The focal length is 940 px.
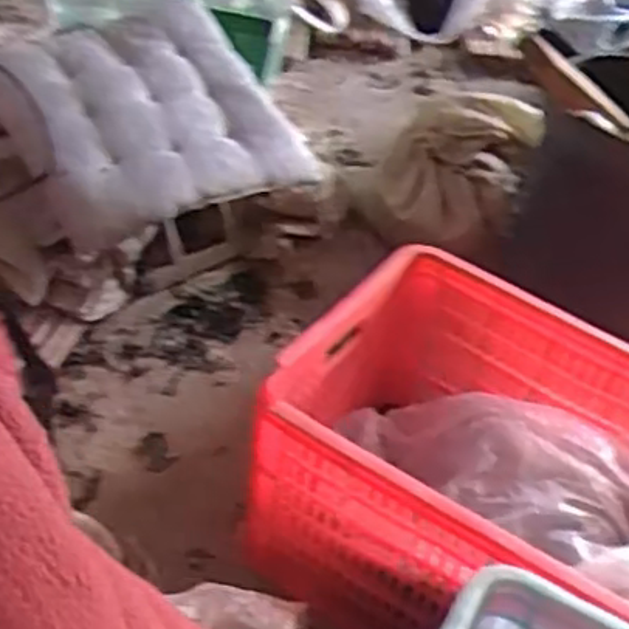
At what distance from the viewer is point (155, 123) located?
1.444 m

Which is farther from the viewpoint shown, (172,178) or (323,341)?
(172,178)

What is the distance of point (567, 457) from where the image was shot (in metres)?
1.087

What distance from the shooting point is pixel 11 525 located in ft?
0.678

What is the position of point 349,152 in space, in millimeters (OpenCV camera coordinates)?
(75, -345, 2018)

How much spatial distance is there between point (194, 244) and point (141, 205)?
0.334 meters

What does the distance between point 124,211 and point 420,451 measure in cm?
52.3

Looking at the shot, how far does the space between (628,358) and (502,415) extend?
0.172 metres

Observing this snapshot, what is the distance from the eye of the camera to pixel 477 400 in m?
1.231

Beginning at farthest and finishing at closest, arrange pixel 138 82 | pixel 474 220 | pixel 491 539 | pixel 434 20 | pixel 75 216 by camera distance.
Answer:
pixel 434 20 > pixel 474 220 > pixel 138 82 > pixel 75 216 > pixel 491 539

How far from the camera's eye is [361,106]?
2.279 m

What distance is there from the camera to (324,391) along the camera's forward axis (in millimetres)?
1129

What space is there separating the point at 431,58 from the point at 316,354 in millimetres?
1656

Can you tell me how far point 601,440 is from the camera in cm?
112.1

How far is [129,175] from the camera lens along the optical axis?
138.6cm

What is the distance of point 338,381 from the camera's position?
1157 mm

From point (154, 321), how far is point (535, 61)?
70.2 cm

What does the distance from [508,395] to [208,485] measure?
1.400 ft

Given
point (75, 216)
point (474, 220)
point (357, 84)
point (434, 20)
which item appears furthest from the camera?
point (434, 20)

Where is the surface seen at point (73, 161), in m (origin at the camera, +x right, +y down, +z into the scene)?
(-0.343, -0.217, 1.364)

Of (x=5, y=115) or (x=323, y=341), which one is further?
(x=5, y=115)

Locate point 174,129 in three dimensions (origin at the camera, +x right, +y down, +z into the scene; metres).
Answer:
(-0.212, -0.281, 1.447)
